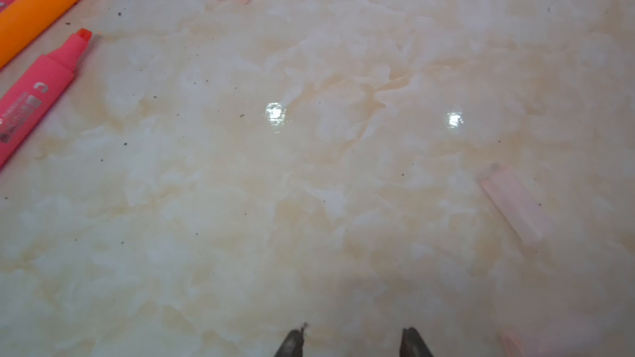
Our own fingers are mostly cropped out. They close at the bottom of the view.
If the end effector travels 8 cm straight along where it's pointed, does it stop short of the pink pen at pixel (x=47, y=71)?
[A] No [B] Yes
B
The gripper should point straight at the pink pen at pixel (x=47, y=71). How far must it move in each in-plane direction?
[A] left: 16.8 cm, down: 7.6 cm [B] left: 16.8 cm, up: 7.6 cm [C] right: 16.8 cm, down: 7.6 cm [D] right: 16.8 cm, up: 7.6 cm
B
